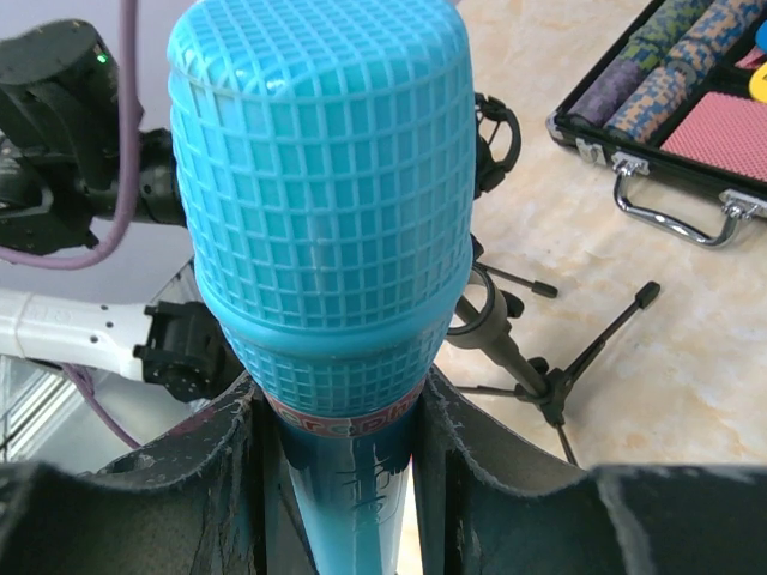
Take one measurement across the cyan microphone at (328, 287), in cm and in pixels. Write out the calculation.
Real size ≈ 4.2 cm
Edges: (200, 287), (463, 287)
Size in pixels = 463 - 200 = 263 px
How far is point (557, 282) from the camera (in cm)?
46.1
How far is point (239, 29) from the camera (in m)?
0.064
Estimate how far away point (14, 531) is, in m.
0.031
